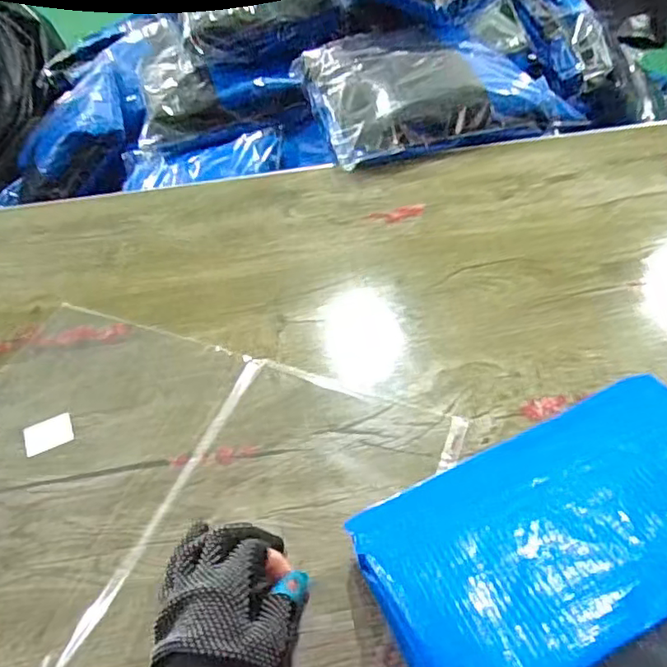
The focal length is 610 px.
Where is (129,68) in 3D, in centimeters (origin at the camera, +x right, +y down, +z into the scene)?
(-36.3, -47.1, 109.3)

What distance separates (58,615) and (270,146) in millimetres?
661

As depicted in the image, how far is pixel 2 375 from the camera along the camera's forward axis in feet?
1.898

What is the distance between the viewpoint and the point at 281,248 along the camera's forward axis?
658 mm

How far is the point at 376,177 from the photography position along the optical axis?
718 mm

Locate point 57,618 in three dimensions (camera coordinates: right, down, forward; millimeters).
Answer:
(-195, 200, 433)

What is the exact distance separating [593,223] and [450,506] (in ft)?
1.274

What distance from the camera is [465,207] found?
0.673 m

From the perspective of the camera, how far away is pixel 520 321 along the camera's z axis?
0.577m

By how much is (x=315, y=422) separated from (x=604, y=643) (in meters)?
0.273

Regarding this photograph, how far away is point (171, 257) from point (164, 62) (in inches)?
19.38

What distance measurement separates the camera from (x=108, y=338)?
597 mm

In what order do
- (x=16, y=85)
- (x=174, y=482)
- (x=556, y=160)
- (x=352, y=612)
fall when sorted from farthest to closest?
(x=16, y=85) > (x=556, y=160) > (x=174, y=482) > (x=352, y=612)

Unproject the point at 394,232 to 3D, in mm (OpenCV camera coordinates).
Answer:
(64, -106, 644)

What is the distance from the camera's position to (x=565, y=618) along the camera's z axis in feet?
1.054

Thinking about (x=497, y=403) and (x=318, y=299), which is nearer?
(x=497, y=403)

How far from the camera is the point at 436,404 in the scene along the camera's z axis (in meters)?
0.520

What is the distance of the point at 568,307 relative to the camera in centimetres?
58.4

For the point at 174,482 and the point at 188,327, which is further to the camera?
the point at 188,327

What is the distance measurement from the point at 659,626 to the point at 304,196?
54.3 centimetres

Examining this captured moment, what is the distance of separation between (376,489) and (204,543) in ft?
0.441

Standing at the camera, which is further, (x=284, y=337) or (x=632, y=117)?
(x=632, y=117)

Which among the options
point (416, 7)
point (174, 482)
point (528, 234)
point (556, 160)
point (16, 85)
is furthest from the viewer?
point (16, 85)
